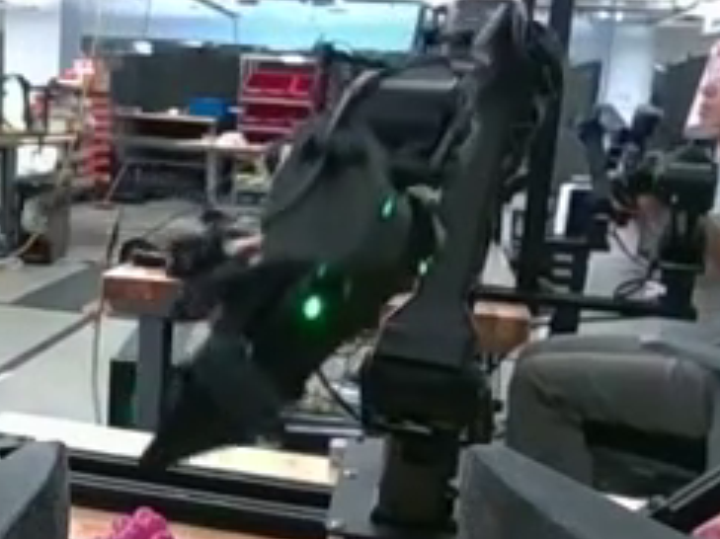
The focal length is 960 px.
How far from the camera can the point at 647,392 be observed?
6.168ft

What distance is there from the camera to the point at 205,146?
5.49 m

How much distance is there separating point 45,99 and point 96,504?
199.30 inches

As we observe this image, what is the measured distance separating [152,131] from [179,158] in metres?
0.22

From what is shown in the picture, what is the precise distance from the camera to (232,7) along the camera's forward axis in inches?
212.52

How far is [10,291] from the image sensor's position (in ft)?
16.05

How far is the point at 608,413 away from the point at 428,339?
1.33 meters

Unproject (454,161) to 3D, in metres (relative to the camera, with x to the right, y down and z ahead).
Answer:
(0.053, -0.063, 0.587)

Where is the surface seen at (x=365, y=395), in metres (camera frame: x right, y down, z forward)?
(0.002, 0.089, 0.686)

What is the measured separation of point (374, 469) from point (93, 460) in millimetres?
228

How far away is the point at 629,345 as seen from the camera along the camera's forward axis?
1.91m

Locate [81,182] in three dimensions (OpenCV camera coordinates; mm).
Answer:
(-1646, -519, 5520)

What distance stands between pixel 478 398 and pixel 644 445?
1355 mm

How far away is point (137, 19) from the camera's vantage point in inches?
213.36

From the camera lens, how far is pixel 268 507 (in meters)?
0.71

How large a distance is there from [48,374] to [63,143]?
2.14 metres

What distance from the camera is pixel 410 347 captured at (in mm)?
665

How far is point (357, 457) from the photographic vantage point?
2.617 feet
